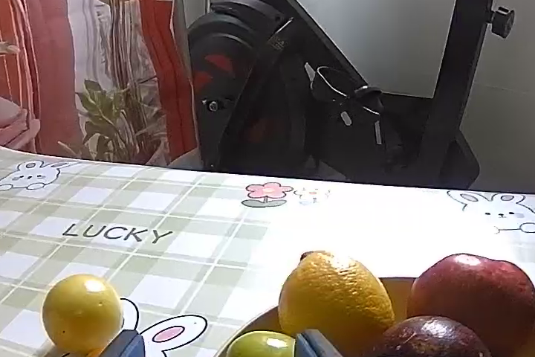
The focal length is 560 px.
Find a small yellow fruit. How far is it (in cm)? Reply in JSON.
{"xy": [81, 310], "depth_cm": 29.2}
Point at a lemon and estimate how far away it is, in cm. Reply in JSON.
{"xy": [334, 301], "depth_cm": 25.0}
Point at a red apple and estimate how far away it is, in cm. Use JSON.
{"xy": [476, 304], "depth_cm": 23.3}
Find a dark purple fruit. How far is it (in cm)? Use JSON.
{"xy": [434, 343], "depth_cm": 19.9}
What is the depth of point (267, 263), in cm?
38.2
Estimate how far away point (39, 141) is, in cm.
87.9
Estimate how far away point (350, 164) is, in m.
1.195
